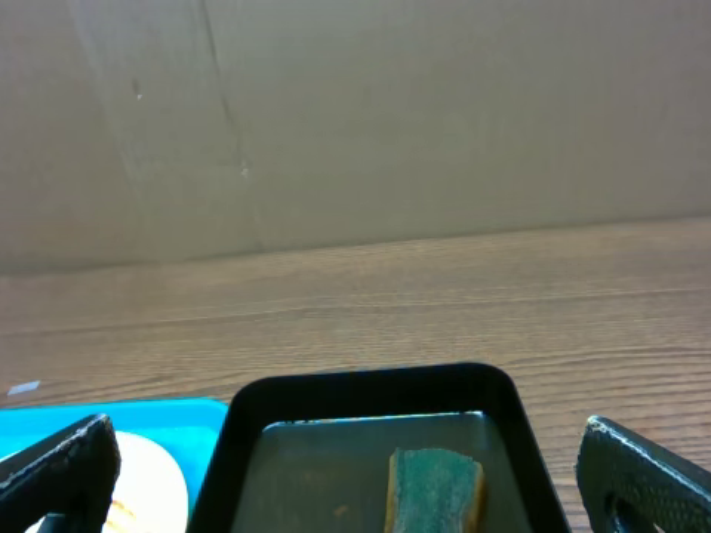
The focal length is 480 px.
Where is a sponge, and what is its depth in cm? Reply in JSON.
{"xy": [436, 478], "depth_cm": 26.2}
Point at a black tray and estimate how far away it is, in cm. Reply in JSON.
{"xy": [314, 430], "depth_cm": 34.3}
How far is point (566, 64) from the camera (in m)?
0.522
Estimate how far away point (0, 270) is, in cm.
69.6
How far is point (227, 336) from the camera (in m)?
0.477
